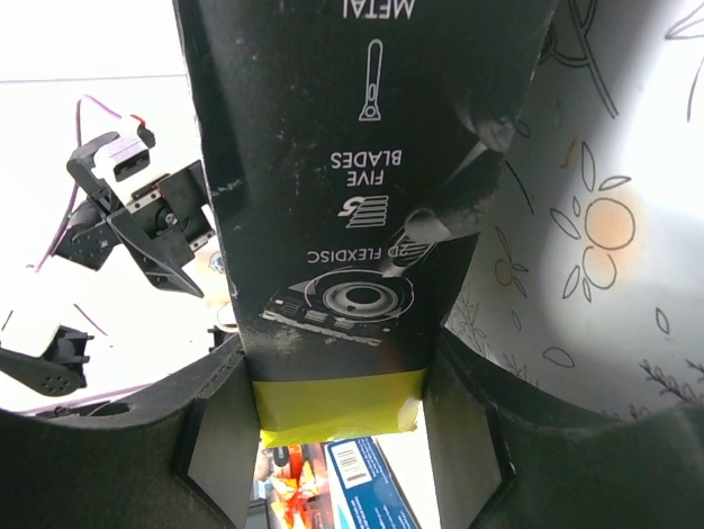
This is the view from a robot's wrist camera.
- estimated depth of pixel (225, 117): 7.0 centimetres
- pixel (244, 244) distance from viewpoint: 8.7 centimetres
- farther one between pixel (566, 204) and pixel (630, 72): Pixel (566, 204)
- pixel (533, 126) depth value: 10.9 centimetres
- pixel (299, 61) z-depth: 6.6 centimetres
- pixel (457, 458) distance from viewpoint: 9.4 centimetres
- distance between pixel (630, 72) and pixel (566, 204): 3.0 centimetres
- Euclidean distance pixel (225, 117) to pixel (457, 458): 8.1 centimetres
